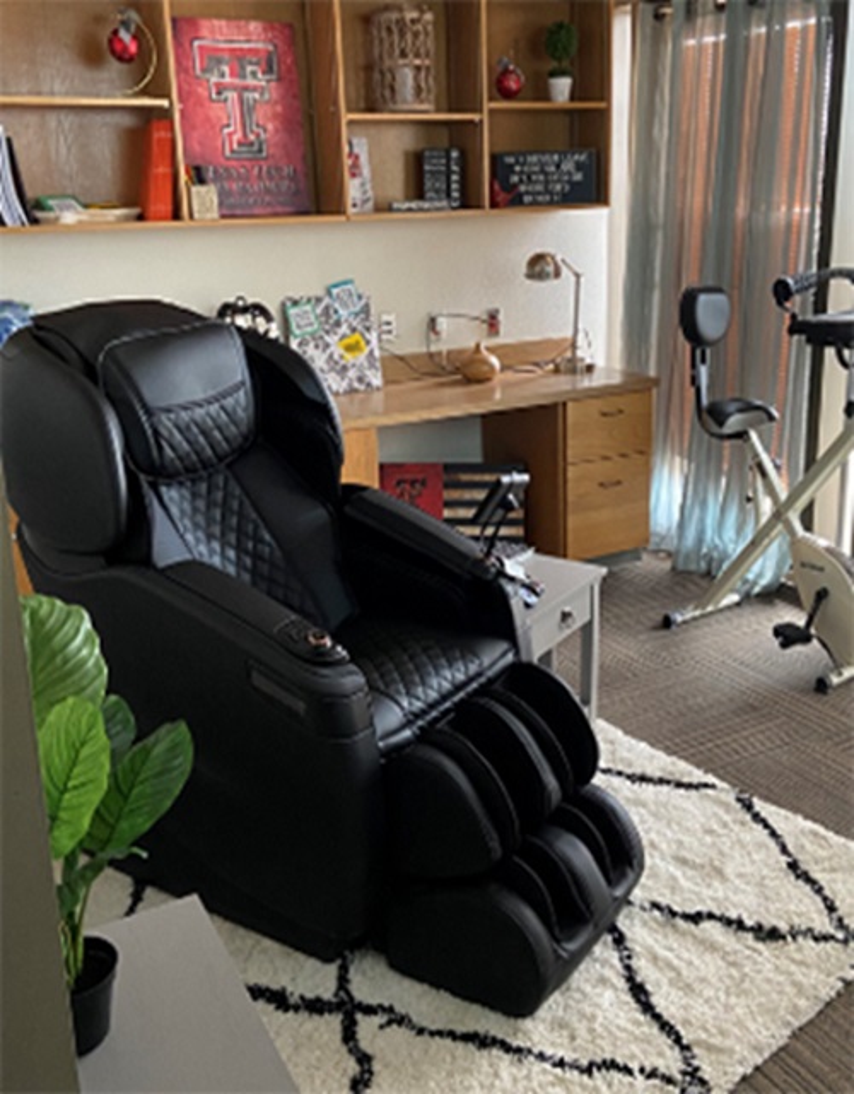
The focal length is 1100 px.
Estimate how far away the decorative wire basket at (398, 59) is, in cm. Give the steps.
Endpoints: (403, 7), (404, 112)
Actual size ≈ 35.3 cm
Size in the image = √((404 - 403)² + (112 - 7)²) = 105 px
Depth = focal length · actual size / size in the image = 1100 · 35.3 / 105 = 369.8 cm
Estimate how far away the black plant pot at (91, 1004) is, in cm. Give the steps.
Endpoints: (97, 936), (83, 1058)
Actual size ≈ 14.4 cm
Size in the image = √((97 - 83)² + (1058 - 936)²) = 123 px
Depth = focal length · actual size / size in the image = 1100 · 14.4 / 123 = 128.8 cm
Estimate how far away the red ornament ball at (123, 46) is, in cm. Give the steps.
Endpoints: (123, 22), (123, 64)
Actual size ≈ 12.6 cm
Size in the image = 64 - 22 = 42 px
Depth = focal length · actual size / size in the image = 1100 · 12.6 / 42 = 330.0 cm
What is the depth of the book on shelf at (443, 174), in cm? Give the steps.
Endpoints: (451, 147), (451, 209)
Actual size ≈ 22.5 cm
Size in the image = 209 - 147 = 62 px
Depth = focal length · actual size / size in the image = 1100 · 22.5 / 62 = 399.2 cm
